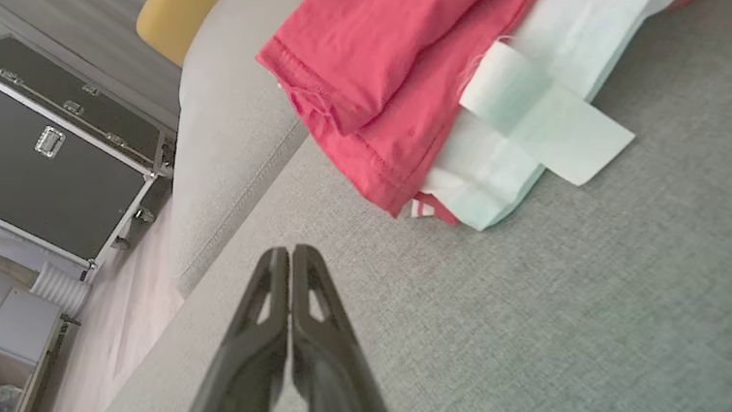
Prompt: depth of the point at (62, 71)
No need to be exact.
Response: The point at (62, 71) appears at a camera distance of 283 cm.

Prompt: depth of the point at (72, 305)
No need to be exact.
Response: The point at (72, 305) appears at a camera distance of 295 cm.

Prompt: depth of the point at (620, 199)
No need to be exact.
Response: The point at (620, 199) appears at a camera distance of 17 cm.

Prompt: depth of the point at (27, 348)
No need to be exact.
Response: The point at (27, 348) appears at a camera distance of 234 cm.

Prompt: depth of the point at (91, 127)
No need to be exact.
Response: The point at (91, 127) appears at a camera distance of 242 cm.

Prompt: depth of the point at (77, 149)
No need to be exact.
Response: The point at (77, 149) appears at a camera distance of 232 cm.

